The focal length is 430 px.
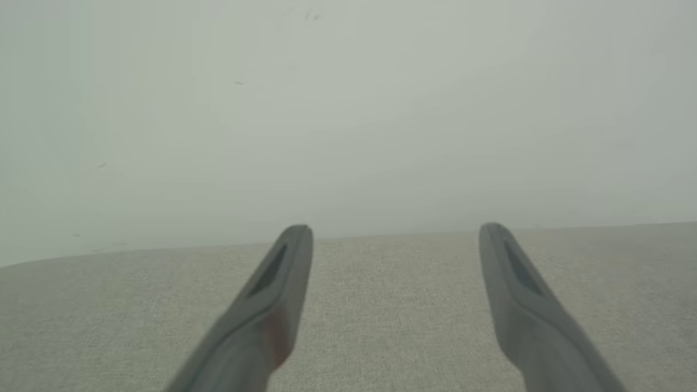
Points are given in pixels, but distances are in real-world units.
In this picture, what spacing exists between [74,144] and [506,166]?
666mm

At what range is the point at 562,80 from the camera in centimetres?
64.9

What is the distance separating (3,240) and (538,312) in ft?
2.871

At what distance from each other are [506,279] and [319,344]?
0.276 meters

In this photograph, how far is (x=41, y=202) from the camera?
70.5 cm

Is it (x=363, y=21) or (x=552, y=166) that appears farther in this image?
(x=552, y=166)

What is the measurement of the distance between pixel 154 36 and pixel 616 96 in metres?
0.712

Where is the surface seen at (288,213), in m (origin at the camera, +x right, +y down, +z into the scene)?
(-0.094, 0.028, 0.712)

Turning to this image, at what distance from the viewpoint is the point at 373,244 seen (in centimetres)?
49.8

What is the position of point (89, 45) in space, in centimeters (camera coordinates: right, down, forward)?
(-34.4, -20.2, 61.9)

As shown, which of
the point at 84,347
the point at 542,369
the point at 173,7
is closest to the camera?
the point at 542,369

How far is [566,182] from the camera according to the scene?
28.05 inches

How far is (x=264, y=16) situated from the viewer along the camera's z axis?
0.608 meters

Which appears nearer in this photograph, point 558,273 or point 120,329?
point 120,329

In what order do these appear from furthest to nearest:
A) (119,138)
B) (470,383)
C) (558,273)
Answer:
(119,138), (558,273), (470,383)

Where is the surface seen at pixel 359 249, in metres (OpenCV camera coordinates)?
(0.014, 0.061, 0.485)

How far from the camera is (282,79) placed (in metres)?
0.640

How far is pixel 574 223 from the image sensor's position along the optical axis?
74.1 centimetres

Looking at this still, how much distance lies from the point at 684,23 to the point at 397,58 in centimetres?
48.1

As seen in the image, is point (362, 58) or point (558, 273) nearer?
point (558, 273)

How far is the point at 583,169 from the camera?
0.705 m

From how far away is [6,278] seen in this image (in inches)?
18.86

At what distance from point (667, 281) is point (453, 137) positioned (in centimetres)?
37.9
